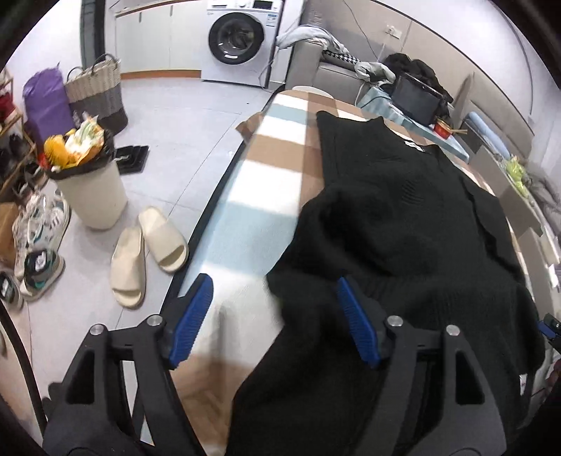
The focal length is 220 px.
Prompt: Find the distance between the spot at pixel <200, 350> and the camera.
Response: 117 millimetres

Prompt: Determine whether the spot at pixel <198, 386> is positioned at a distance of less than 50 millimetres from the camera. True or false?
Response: False

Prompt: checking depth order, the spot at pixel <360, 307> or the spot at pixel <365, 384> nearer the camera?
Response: The spot at pixel <360, 307>

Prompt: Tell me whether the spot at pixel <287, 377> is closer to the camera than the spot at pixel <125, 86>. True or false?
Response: True

